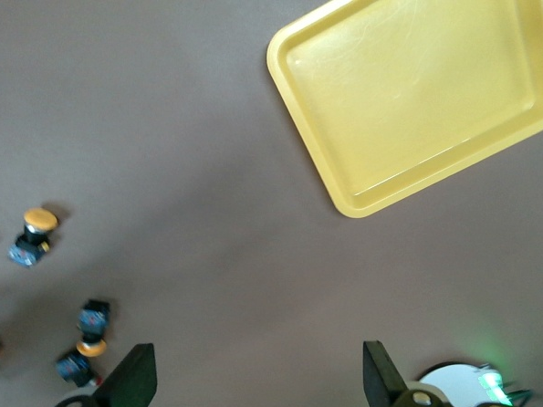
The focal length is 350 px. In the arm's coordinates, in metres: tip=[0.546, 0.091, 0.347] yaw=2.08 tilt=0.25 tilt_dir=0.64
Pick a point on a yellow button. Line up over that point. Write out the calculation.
Yellow button: pixel (38, 218)
Going straight down, the gripper lands at: (264, 172)
Offset right in the picture ≈ -0.303 m
Offset up in the picture ≈ -0.048 m
Picture right, in the arm's axes = (cos(yaw), sin(yaw)) = (cos(2.08), sin(2.08)) = (-0.487, 0.873)
Picture up, in the arm's axes = (-sin(yaw), cos(yaw)) = (-0.873, -0.487)
Move = offset right * picture right + offset up * picture up = -0.303 * (-0.487, 0.873) + (-0.048) * (-0.873, -0.487) = (0.189, -0.241) m
Goal = tip + move = (0.546, 0.091) + (0.189, -0.241) = (0.735, -0.150) m
Length of the move = sqrt(0.189^2 + (-0.241)^2) = 0.306 m
Lined up already (within 0.02 m)? 0.306 >= 0.02, so no
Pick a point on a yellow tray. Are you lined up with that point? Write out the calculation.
Yellow tray: pixel (403, 91)
Going straight down, the gripper lands at: (264, 172)
Offset right in the picture ≈ 0.187 m
Offset up in the picture ≈ 0.105 m
Picture right, in the arm's axes = (cos(yaw), sin(yaw)) = (cos(2.08), sin(2.08)) = (-0.487, 0.873)
Picture up, in the arm's axes = (-sin(yaw), cos(yaw)) = (-0.873, -0.487)
Move = offset right * picture right + offset up * picture up = 0.187 * (-0.487, 0.873) + 0.105 * (-0.873, -0.487) = (-0.183, 0.112) m
Goal = tip + move = (0.546, 0.091) + (-0.183, 0.112) = (0.363, 0.203) m
Length of the move = sqrt((-0.183)^2 + 0.112^2) = 0.215 m
Lined up (within 0.02 m)? 0.215 >= 0.02, so no
